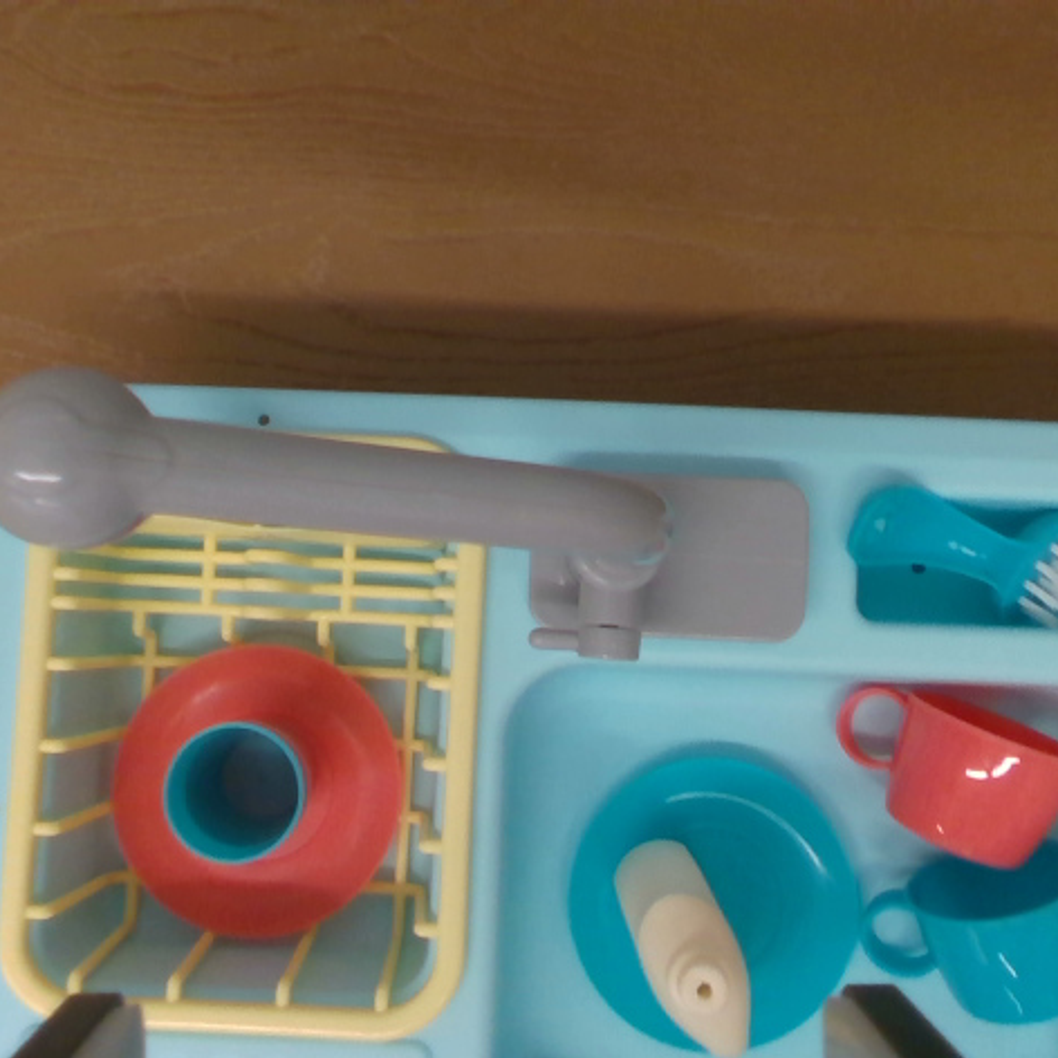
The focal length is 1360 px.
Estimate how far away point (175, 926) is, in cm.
47.2
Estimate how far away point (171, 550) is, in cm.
46.3
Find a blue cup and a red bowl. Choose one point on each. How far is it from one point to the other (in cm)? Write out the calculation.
Blue cup: at (1005, 926), depth ~ 42.1 cm
Red bowl: at (344, 785), depth ~ 46.9 cm
Difference in the image plane ~ 21.0 cm
Depth difference = 46.9 - 42.1 = 4.8 cm
Distance = sqrt(difference in the image plane**2 + depth difference**2) = sqrt(21.0**2 + 4.8**2) = 21.5 cm
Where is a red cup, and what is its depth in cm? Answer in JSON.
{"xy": [967, 774], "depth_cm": 43.5}
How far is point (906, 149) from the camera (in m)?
0.54
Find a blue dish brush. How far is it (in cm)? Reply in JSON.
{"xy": [982, 563], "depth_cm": 43.7}
